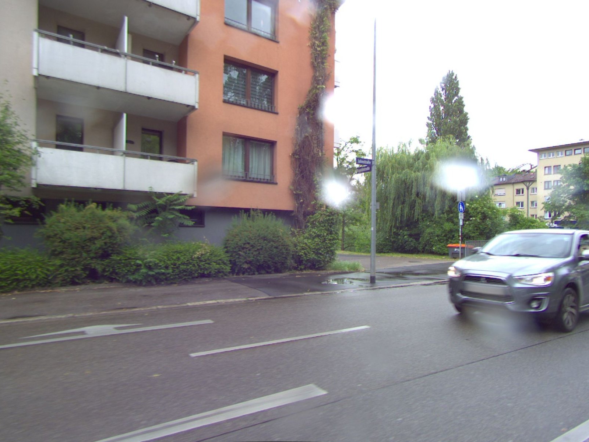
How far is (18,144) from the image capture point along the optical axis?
9.58m

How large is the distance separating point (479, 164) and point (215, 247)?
63.0 ft

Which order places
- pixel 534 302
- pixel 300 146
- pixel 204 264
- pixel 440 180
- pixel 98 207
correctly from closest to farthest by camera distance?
pixel 534 302
pixel 98 207
pixel 204 264
pixel 300 146
pixel 440 180

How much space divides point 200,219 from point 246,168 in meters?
2.61

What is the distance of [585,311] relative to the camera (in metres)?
7.19

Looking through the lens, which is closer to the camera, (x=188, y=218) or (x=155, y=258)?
(x=155, y=258)

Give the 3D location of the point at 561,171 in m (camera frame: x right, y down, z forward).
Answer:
(41.73, -7.45, 58.65)

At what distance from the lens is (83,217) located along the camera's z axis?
902 centimetres

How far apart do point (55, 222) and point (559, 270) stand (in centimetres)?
1059

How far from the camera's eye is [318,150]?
51.2ft

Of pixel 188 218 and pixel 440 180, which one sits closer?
pixel 188 218

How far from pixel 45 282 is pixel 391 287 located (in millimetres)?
9152

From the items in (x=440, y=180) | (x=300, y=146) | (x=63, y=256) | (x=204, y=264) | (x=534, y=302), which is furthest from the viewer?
(x=440, y=180)

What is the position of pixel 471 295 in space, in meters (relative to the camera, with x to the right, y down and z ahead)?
(3.19, 1.29, 6.68)

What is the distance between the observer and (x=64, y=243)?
880 centimetres

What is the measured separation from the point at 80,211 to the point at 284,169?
7.89 m

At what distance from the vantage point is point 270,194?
14426mm

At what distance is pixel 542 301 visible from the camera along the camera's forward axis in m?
5.90

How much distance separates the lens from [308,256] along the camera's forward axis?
15798 millimetres

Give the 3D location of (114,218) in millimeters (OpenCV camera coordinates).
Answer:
(-4934, -69, 9738)

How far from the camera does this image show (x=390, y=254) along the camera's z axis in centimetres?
2257

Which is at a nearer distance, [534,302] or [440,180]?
[534,302]

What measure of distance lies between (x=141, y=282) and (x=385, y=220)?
1918 centimetres
